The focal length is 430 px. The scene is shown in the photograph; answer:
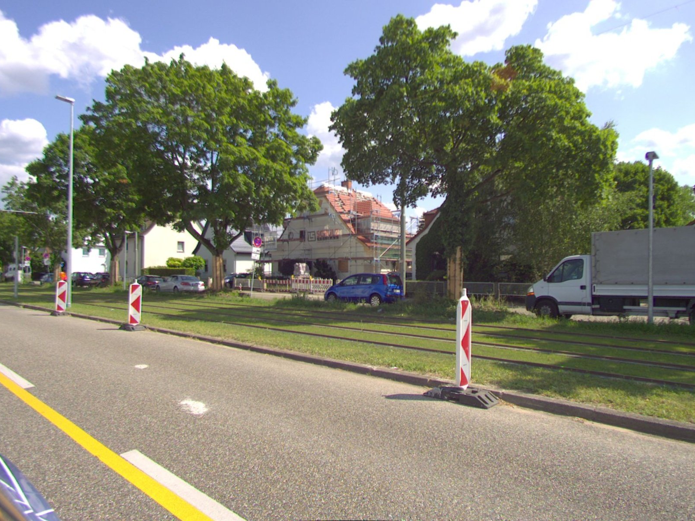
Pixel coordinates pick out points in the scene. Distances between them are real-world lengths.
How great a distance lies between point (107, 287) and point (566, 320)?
3815cm

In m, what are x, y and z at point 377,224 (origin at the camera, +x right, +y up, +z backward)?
(2.50, 2.94, -35.93)

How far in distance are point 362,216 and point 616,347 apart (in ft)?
104

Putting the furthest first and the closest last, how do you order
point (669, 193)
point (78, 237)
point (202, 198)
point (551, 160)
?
point (78, 237) > point (669, 193) > point (202, 198) > point (551, 160)

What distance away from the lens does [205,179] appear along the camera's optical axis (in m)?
32.7

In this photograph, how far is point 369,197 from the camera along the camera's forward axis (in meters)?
47.3

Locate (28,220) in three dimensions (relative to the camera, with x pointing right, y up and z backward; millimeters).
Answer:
(-36502, 4471, -50058)

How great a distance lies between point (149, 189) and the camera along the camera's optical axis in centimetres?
2605

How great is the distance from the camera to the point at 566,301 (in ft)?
44.9

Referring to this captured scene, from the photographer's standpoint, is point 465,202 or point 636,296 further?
point 465,202

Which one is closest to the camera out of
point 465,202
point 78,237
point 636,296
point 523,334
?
point 523,334

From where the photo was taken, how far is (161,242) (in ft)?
205

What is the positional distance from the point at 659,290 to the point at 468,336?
6.07m

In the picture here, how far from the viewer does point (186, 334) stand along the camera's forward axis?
1013 centimetres

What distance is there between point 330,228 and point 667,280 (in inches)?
1131

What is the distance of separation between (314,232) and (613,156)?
28899 mm

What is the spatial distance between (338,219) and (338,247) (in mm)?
2832

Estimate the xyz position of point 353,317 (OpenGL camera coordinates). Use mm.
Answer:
(208, -1955, -15421)

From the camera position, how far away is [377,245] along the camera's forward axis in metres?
35.9

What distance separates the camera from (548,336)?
34.0 ft

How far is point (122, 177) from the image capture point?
35993mm

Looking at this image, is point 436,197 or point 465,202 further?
point 436,197

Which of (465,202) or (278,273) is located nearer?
(465,202)
